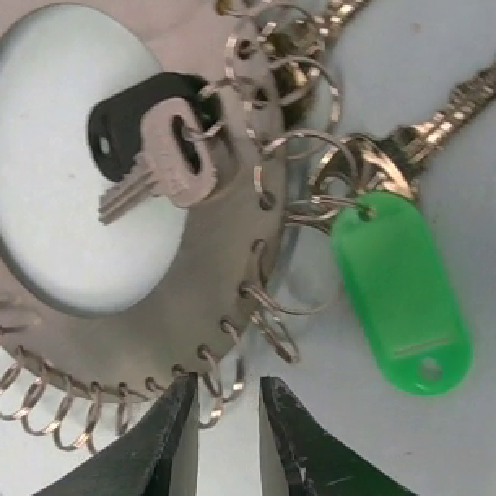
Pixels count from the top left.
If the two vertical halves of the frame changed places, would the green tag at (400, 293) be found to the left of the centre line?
yes
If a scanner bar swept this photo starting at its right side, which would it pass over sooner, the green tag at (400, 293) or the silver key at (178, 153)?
the green tag
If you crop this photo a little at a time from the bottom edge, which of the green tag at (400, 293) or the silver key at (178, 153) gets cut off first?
the green tag
